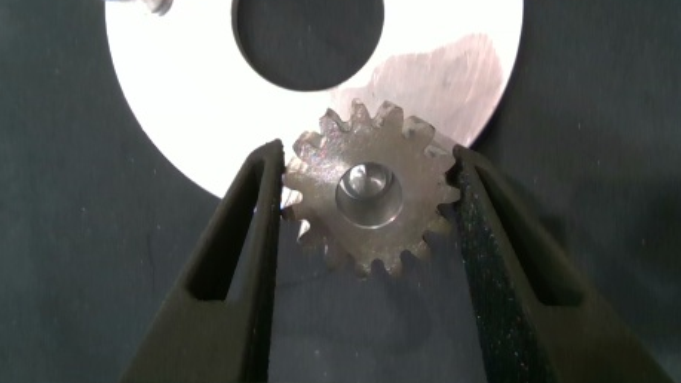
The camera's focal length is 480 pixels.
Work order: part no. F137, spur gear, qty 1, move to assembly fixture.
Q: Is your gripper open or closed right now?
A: Partly open, around an object
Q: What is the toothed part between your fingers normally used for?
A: It is used to pass rotation and torque to another part by meshing teeth.
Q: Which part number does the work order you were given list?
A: F137
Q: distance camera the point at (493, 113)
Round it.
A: 6 in
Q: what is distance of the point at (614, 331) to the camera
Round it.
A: 3 in
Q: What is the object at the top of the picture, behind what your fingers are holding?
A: It is a flat, shiny metal disc with a large round hole in it.
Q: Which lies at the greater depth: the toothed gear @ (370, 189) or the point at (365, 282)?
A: the point at (365, 282)
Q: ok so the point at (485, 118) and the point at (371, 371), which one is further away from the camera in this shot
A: the point at (371, 371)
